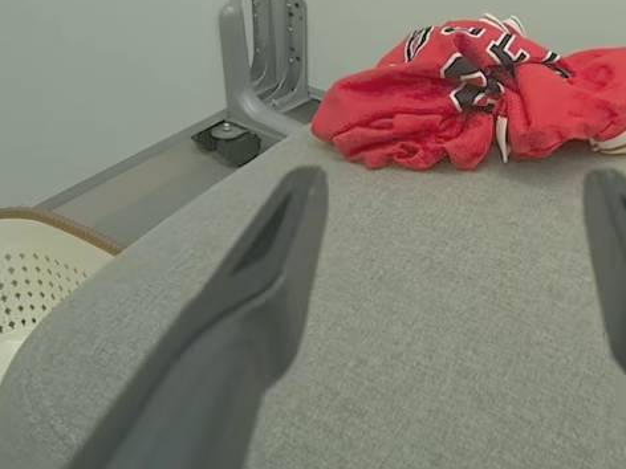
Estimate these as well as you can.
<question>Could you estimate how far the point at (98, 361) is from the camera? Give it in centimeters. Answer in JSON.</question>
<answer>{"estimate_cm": 32.0}</answer>
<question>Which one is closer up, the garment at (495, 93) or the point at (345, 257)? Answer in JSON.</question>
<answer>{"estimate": "point at (345, 257)"}</answer>
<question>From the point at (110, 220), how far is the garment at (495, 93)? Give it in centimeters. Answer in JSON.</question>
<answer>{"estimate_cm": 65.4}</answer>
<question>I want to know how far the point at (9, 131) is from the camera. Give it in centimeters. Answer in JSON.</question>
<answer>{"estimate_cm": 79.1}</answer>
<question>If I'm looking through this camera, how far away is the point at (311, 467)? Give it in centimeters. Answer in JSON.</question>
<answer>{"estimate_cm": 26.1}</answer>
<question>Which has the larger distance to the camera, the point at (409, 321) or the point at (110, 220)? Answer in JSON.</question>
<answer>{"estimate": "point at (110, 220)"}</answer>
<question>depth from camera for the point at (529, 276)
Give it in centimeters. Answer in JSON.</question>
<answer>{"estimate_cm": 31.0}</answer>
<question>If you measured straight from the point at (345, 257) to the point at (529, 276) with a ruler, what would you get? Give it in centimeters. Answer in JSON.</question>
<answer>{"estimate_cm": 9.3}</answer>
